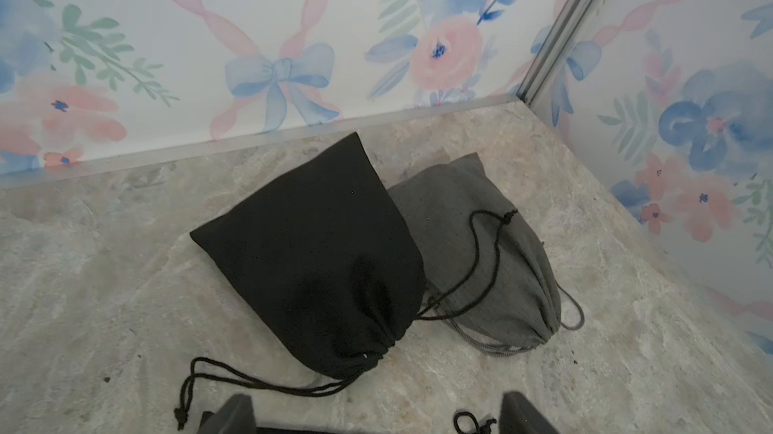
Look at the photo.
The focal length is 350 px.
[request] As the picture shows it, must the grey pouch @ (518, 312) be moved right or left so that it lines up with the unmoving gripper?
[reply] left
[request] The black pouch @ (314, 251) is the target. Which way does the grey pouch @ (518, 312) have to move in the image to reach it, right or left?
[reply] left
